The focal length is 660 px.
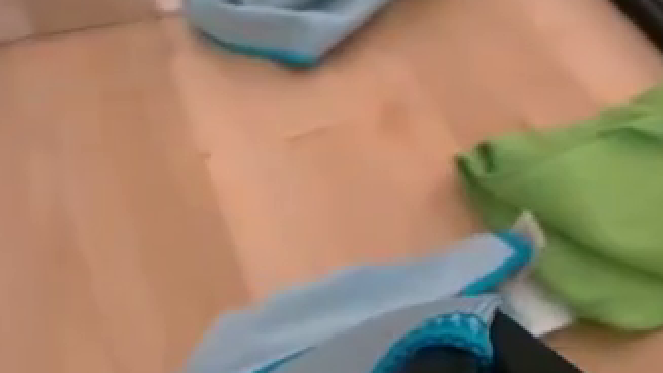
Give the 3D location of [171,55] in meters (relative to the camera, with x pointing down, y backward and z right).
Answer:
(-0.085, -0.452, -0.103)

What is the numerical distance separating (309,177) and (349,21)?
0.118 m

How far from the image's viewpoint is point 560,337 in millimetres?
305

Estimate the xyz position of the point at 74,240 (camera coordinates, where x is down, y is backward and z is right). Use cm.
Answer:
(2.9, -36.4, -13.5)

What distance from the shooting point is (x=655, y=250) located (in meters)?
0.298

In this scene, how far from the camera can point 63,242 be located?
0.364 metres

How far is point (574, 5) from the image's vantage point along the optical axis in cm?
46.1

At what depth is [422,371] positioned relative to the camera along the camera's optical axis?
0.261 ft

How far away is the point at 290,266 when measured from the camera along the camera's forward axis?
34.4 centimetres

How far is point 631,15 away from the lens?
0.439 m

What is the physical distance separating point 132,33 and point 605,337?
1.180ft

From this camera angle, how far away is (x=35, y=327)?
1.092 feet

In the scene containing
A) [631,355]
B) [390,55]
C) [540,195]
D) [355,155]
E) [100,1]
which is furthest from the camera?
[100,1]

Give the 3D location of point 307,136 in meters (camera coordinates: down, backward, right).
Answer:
(-0.029, -0.399, -0.013)

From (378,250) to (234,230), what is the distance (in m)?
0.078

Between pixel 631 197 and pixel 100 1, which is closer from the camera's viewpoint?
pixel 631 197

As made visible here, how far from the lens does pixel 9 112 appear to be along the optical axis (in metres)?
0.427

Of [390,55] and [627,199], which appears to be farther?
[390,55]

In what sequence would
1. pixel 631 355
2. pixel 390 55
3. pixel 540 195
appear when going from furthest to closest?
pixel 390 55 > pixel 540 195 > pixel 631 355

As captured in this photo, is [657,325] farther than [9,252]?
No

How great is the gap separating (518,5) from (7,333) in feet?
1.238

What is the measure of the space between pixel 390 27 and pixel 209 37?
122mm

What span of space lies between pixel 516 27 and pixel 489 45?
28 mm
